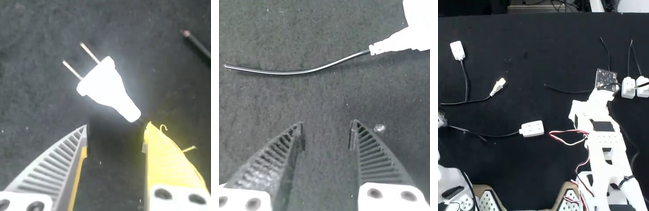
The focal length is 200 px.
| further back: the point at (120, 173) or the white two-prong plug at pixel (105, 87) | point at (120, 173) |
| 3D distance between the white two-prong plug at pixel (105, 87) and the point at (150, 68) (cm) | 2.9 |
| the point at (41, 21) / the point at (138, 38) distance (cm) | 5.3 |
